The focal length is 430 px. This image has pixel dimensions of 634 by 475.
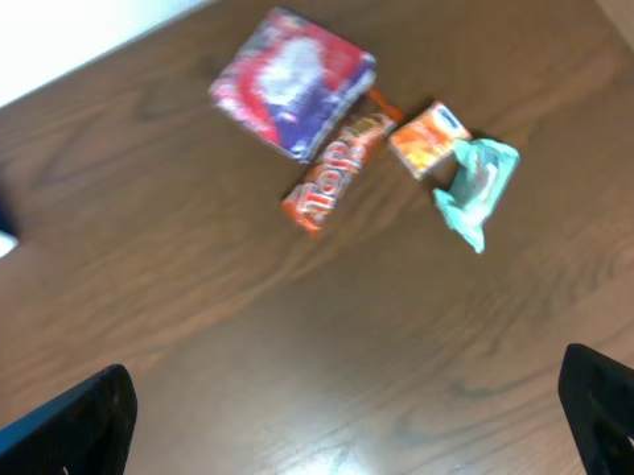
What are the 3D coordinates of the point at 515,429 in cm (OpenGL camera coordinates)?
(20.9, -20.1, -43.8)

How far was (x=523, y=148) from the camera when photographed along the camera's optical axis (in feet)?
1.590

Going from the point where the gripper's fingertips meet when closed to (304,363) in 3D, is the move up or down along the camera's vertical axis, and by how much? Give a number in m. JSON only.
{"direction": "down", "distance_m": 0.101}

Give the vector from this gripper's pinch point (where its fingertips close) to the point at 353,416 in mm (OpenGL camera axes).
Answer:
(35, -154, -354)

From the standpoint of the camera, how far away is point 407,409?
44.7 centimetres

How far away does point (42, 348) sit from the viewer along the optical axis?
0.475 metres

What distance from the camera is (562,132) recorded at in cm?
48.5

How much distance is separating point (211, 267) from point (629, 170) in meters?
0.488

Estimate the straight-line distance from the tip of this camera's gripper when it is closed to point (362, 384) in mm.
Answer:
382

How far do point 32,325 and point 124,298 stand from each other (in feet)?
0.342

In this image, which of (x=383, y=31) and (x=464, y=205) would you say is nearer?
(x=464, y=205)

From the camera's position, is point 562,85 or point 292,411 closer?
point 292,411

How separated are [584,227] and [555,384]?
0.176 metres

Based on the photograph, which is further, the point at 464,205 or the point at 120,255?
the point at 120,255

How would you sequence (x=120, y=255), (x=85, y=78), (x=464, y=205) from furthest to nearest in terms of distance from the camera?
(x=85, y=78) → (x=120, y=255) → (x=464, y=205)

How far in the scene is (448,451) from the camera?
439 mm

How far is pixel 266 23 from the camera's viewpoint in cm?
46.5

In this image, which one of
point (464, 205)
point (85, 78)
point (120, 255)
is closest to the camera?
point (464, 205)

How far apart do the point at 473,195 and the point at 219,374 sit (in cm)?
32.7

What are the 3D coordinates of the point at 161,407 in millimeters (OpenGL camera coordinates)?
(-164, -180, -460)

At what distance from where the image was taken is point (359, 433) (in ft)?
1.464

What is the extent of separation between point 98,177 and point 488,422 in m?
0.510

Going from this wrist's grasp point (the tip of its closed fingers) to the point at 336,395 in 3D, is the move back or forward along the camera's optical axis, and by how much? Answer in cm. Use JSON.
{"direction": "forward", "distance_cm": 35.9}

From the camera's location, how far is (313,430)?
17.68 inches

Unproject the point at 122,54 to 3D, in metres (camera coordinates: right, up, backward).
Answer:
(-0.235, 0.222, -0.525)

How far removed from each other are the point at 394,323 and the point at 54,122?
0.459 m

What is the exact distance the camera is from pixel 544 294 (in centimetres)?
45.8
